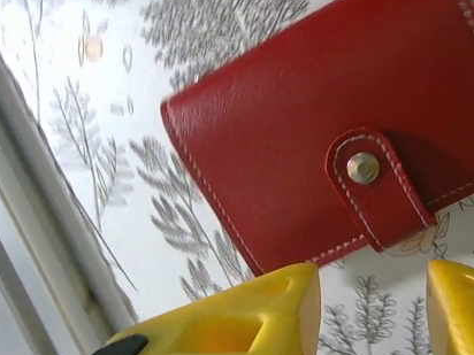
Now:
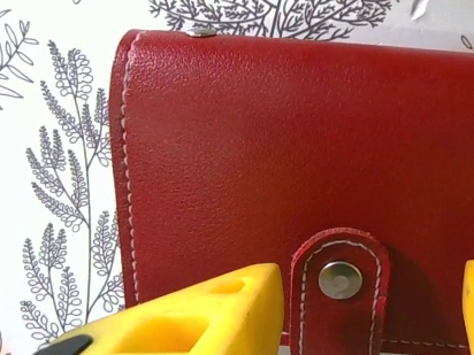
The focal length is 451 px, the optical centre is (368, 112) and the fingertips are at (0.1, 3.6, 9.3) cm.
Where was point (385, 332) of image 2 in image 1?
[424, 193]
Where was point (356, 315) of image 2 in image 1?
[391, 188]
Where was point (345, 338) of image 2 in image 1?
[397, 211]
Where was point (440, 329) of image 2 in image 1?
[461, 171]
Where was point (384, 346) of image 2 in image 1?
[433, 206]
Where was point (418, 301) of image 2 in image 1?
[430, 158]
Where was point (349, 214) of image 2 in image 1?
[342, 122]
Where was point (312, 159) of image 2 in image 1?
[301, 104]
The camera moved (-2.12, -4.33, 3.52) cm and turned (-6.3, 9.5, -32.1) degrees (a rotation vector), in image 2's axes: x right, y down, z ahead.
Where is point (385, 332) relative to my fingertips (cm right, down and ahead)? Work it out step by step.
Same point in image 1: (424, 193)
Lens distortion: small
With the camera's turn undone = (424, 193) rotated by (6.3, -9.5, 32.1) degrees = (315, 142)
Disparity in y = 142 - 332 = -190 px
Pixels from centre = 142 - 112 = 30 px
Depth = (focal length × move down - pixels from centre × move ahead) / disparity = (451 × (-4.33) - 30 × 3.52) / (-190) = (-1952.83 - 105.6) / (-190) = -2058.43 / (-190) = 10.8 cm
Right of the camera = (x - centre x) × depth / focal length = (385 - 368) × 10.8 / 451 = 0.4 cm
Down from the camera = (y - centre y) × depth / focal length = (332 - 112) × 10.8 / 451 = 5.3 cm
From the fingertips = (right, down, depth) - fingertips = (0.4, 5.3, 10.8) - (0.1, 3.6, 9.3) = (0.3, 1.7, 1.5) cm
If I closed now, would that point be between the fingertips? no
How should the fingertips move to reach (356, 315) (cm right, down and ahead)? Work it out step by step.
Same point in image 1: (391, 188)
Lens distortion: small
With the camera's turn undone = (391, 188) rotated by (6.3, -9.5, 32.1) degrees = (289, 121)
Disparity in y = 121 - 315 = -194 px
Pixels from centre = 121 - 112 = 9 px
Depth = (focal length × move down - pixels from centre × move ahead) / disparity = (451 × (-4.33) - 9 × 3.52) / (-194) = (-1952.83 - 31.68) / (-194) = -1984.51 / (-194) = 10.2 cm
Right of the camera = (x - centre x) × depth / focal length = (356 - 368) × 10.2 / 451 = -0.3 cm
Down from the camera = (y - centre y) × depth / focal length = (315 - 112) × 10.2 / 451 = 4.6 cm
From the fingertips = (right, down, depth) - fingertips = (-0.3, 4.6, 10.2) - (0.1, 3.6, 9.3) = (-0.4, 1.0, 0.9) cm
If I closed now, would that point be between the fingertips? maybe
